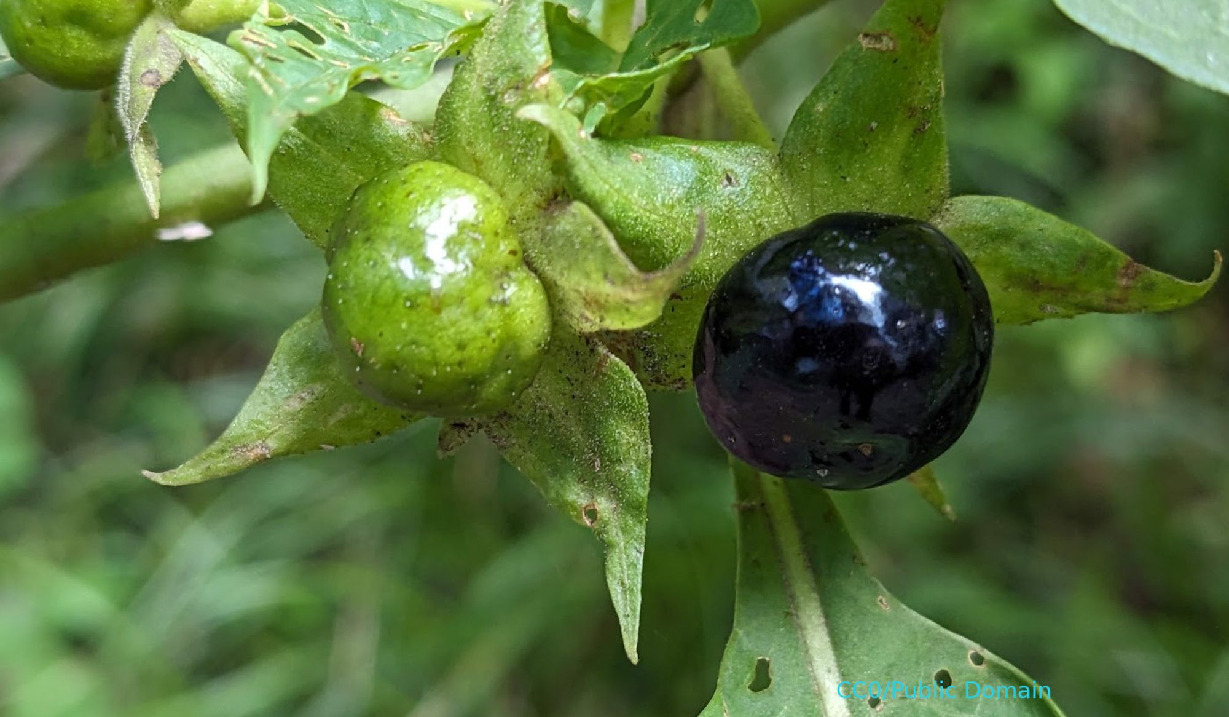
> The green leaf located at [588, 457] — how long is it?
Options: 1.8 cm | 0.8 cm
1.8 cm
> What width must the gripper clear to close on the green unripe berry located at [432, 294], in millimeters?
13 mm
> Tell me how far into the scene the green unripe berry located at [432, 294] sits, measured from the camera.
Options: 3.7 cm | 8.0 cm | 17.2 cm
8.0 cm
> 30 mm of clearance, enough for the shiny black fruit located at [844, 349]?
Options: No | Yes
Yes
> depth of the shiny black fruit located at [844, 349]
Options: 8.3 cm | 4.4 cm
8.3 cm
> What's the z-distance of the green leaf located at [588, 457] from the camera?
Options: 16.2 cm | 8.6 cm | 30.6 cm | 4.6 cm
8.6 cm
